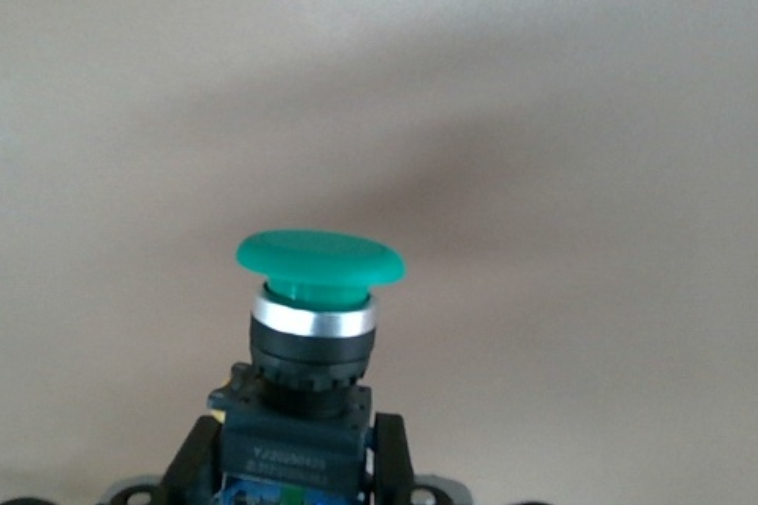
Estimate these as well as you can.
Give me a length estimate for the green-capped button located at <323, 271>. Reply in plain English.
A ruler laid along the green-capped button located at <323, 271> would read about 38 millimeters.
